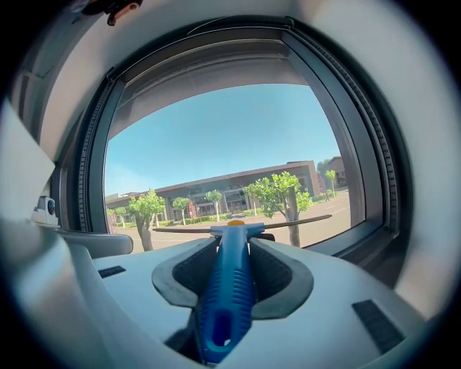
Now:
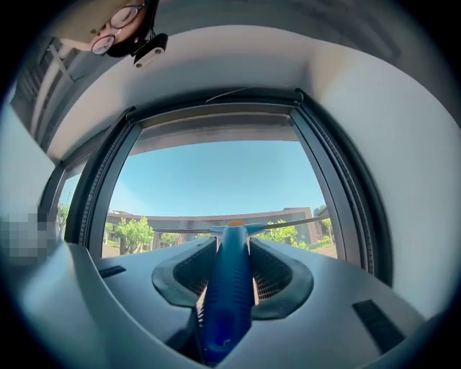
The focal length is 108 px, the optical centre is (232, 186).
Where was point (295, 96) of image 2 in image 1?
[284, 20]
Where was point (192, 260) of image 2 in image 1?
on the gripper
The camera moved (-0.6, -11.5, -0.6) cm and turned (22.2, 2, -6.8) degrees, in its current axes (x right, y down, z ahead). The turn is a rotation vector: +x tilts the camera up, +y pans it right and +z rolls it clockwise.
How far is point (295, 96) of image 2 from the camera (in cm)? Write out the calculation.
Match in image 1: (284, 20)
Lens distortion: too large to triangulate
Depth by eye ≈ 36.1 cm
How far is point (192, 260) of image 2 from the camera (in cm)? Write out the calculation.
Match in image 1: it moves with the camera, so can't triangulate
Depth by eye ≈ 6.2 cm
